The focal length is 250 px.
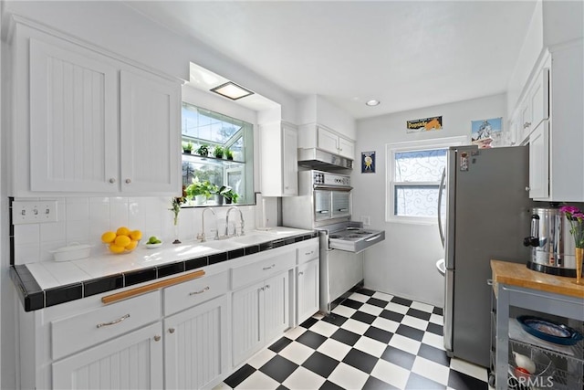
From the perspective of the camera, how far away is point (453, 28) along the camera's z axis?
5.50ft

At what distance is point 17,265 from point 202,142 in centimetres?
147

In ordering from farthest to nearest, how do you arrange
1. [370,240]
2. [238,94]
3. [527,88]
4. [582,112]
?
1. [370,240]
2. [238,94]
3. [527,88]
4. [582,112]

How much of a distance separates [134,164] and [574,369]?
2.97 meters

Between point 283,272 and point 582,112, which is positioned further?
point 283,272

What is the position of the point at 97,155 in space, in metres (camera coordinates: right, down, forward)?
(-1.08, -0.22, 1.40)

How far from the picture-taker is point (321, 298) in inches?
110

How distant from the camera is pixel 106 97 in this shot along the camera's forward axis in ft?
4.68

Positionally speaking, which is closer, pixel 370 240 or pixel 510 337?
pixel 510 337

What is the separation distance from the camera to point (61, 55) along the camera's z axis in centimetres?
129

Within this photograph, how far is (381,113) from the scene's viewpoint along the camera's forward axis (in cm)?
339

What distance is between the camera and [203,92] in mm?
2312

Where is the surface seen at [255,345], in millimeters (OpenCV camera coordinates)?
(-283, 1181, 1989)

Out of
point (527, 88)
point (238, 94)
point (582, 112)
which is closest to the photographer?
point (582, 112)

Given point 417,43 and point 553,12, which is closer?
point 553,12

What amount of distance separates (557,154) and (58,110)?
2.65 metres

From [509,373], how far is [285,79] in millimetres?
2790

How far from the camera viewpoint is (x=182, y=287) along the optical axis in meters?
1.46

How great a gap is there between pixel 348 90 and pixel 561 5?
5.15ft

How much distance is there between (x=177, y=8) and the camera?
59.6 inches

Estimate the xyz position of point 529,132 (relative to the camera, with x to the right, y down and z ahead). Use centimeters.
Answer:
(168, -44, 179)

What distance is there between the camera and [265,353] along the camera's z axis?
6.82 ft

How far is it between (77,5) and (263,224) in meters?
2.18
